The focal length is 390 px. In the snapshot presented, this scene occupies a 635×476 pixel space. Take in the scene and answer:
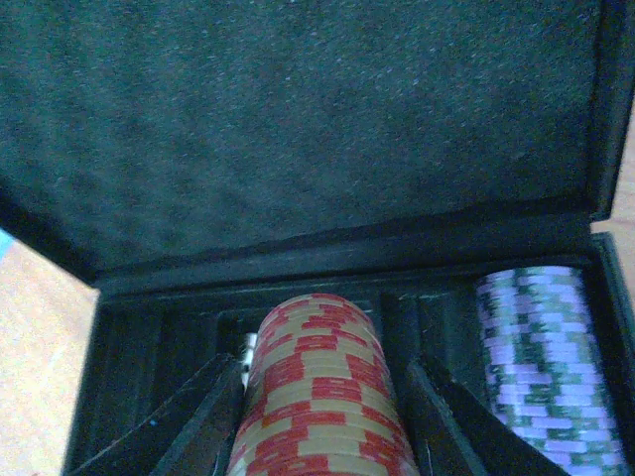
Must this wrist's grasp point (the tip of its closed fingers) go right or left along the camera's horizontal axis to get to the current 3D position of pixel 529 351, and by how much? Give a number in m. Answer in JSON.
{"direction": "right", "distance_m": 0.075}

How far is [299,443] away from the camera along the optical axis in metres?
0.062

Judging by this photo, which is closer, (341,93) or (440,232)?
(341,93)

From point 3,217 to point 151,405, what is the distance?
5.52 inches

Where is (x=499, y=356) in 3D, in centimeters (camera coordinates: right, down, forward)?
(6.8, 4.5, 14.6)

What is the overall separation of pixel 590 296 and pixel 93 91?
0.688ft

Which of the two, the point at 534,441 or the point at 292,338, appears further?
the point at 534,441

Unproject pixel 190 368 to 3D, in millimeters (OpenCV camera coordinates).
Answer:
(-81, 83, 245)

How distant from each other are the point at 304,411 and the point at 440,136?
0.111 metres

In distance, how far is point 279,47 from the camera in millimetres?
128

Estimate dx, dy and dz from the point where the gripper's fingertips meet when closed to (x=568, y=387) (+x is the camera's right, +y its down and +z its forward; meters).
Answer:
(0.084, 0.017, 0.035)

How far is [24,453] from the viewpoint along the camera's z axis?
11.82 inches

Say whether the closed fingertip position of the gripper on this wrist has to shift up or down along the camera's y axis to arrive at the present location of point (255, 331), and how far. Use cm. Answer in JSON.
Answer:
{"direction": "down", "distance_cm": 2.3}

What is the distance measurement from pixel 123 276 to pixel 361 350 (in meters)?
0.210

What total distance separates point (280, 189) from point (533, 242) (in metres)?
0.109

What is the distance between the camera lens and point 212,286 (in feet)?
0.732

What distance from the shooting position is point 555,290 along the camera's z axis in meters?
0.141

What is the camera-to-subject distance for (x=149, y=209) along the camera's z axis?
20.7 centimetres

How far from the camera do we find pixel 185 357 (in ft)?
0.818

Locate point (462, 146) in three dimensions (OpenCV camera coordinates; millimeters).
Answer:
(54, -34, 144)

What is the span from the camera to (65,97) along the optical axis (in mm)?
157

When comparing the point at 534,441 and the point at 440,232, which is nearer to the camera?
the point at 534,441

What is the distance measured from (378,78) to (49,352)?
351 mm

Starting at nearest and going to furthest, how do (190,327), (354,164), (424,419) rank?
(424,419) < (354,164) < (190,327)

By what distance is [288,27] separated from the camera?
0.400 ft

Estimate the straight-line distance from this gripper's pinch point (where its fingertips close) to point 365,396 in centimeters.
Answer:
2.8

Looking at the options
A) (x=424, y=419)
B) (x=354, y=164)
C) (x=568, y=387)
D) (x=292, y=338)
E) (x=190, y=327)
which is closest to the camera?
(x=424, y=419)
